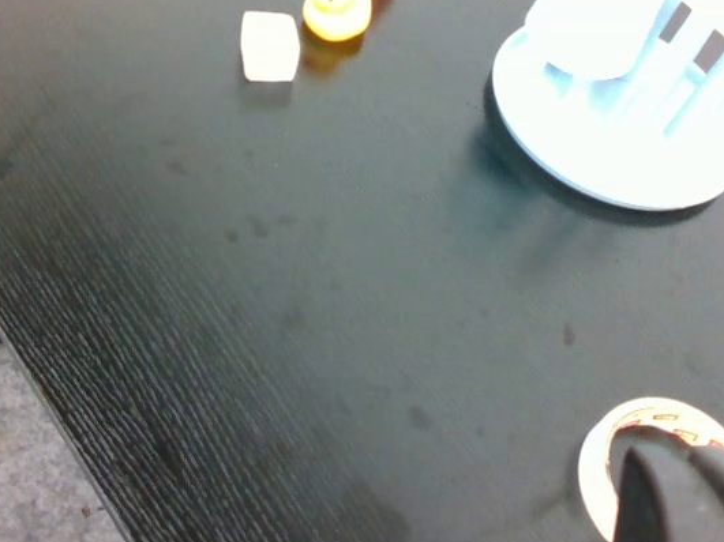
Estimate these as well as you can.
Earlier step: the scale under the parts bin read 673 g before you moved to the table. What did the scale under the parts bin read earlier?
673 g
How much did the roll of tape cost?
I can't tell the price of the tape from a photo.
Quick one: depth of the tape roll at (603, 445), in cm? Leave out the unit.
44.2
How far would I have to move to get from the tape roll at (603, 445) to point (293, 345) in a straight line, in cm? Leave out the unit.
17.4
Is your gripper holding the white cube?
No, it isn't.
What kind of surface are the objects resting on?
They are on a dark, nearly black tabletop with a fine grain texture.
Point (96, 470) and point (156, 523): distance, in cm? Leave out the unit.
3.9
